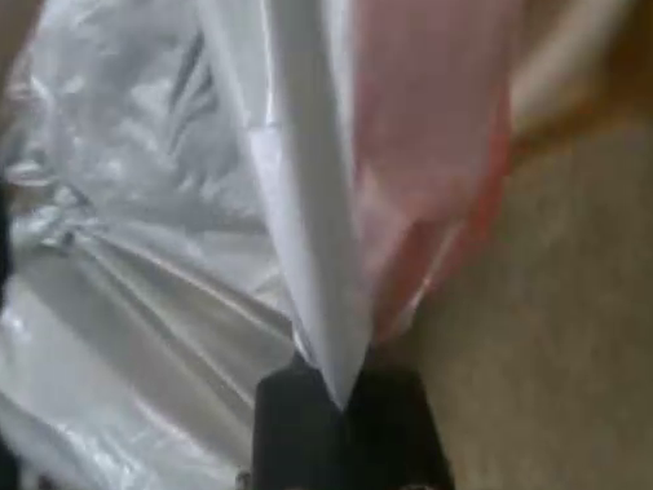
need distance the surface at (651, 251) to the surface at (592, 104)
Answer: ~11.3 centimetres
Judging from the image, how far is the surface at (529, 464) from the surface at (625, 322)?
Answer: ~13.4 centimetres
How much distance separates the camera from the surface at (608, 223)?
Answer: ~61.2 centimetres
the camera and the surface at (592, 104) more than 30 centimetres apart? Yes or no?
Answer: Yes
